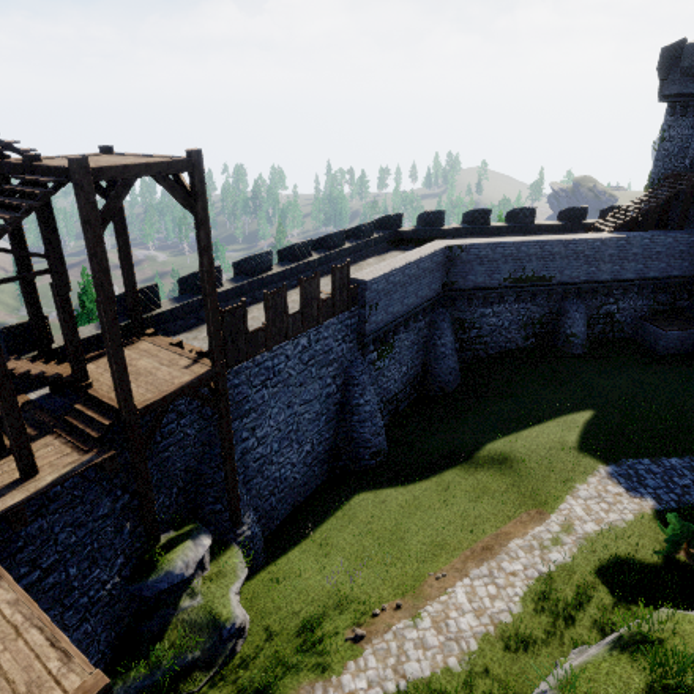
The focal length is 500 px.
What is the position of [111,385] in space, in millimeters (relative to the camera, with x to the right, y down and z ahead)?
(-6567, 1070, 13832)

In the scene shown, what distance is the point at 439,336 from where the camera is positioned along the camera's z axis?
29.0 metres

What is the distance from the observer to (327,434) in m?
22.9

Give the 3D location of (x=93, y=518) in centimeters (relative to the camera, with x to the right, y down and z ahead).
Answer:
(-636, 428, 1251)

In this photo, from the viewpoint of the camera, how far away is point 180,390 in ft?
44.9

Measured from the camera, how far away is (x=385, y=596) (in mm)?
15948

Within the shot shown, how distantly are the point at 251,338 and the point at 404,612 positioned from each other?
31.8 feet

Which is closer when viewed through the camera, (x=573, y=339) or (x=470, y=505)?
(x=470, y=505)

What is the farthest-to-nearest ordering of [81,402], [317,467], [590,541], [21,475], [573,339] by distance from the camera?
[573,339] > [317,467] > [590,541] > [81,402] > [21,475]

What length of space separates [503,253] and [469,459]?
469 inches

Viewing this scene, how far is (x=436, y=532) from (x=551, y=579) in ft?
14.5

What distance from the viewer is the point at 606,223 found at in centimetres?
3068

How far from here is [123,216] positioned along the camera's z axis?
15128 millimetres

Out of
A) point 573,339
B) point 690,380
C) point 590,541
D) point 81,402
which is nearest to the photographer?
point 81,402

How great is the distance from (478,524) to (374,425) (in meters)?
6.53

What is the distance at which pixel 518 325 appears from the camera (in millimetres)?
30997

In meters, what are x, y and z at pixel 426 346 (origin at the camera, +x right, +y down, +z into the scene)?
(4.58, -0.05, 29.56)

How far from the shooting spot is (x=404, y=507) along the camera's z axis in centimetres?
2112

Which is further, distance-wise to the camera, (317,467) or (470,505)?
(317,467)

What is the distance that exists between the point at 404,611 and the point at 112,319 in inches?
449

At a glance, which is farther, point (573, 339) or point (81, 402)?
point (573, 339)

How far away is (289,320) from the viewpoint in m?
18.6

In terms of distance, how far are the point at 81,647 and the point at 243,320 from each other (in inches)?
385
